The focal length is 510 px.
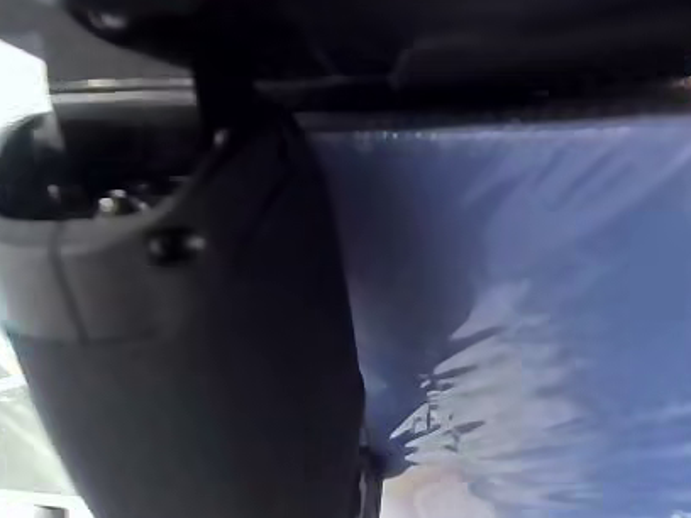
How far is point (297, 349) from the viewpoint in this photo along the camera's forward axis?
0.065m

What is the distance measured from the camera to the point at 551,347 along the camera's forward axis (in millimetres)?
83

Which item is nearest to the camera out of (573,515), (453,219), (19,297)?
(19,297)

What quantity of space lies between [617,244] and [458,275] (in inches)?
0.97

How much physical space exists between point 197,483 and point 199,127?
1.62 inches

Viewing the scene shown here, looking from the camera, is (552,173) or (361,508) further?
(361,508)

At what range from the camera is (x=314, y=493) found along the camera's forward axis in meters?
0.074

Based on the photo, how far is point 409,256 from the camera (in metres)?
0.082

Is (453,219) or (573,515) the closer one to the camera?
(453,219)

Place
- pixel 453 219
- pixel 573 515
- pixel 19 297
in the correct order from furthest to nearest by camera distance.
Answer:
pixel 573 515 > pixel 453 219 > pixel 19 297

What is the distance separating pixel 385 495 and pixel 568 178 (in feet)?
0.270

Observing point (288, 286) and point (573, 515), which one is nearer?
point (288, 286)

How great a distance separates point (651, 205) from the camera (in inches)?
2.58

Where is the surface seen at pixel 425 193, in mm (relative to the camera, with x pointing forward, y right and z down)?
(75, 12, -10)

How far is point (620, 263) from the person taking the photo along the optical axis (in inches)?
2.81

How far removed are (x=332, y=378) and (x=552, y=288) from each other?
37 millimetres

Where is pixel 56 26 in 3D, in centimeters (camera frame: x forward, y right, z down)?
(5.6, -2.9, -2.4)

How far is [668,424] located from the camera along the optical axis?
83 mm

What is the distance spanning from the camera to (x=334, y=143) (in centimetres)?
7.5

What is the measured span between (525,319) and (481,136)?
0.032m

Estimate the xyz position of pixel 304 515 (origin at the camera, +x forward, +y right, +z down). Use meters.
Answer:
(0.073, -0.005, 0.035)

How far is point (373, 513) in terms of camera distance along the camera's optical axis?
103 mm
